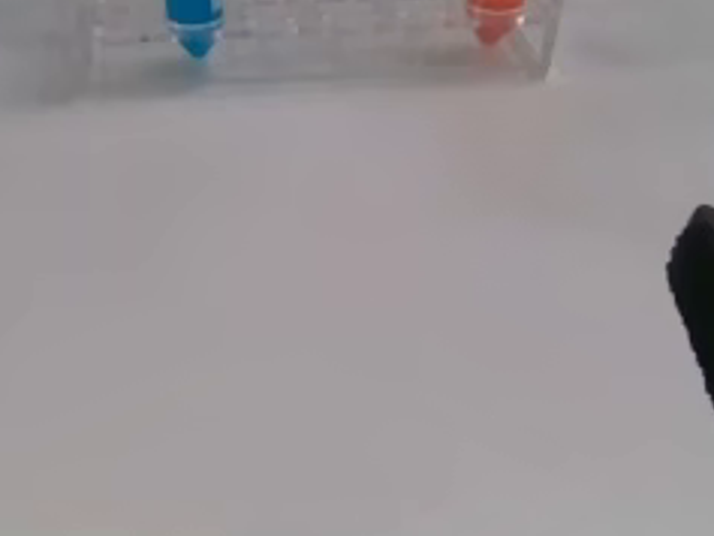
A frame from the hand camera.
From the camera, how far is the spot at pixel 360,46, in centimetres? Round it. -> 48
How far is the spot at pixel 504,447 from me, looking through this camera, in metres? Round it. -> 0.32
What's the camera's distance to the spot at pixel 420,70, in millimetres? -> 493
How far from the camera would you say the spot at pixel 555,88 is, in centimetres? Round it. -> 49
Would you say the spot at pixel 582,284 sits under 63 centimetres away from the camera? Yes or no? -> Yes.
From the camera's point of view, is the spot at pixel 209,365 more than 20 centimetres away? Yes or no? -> Yes.
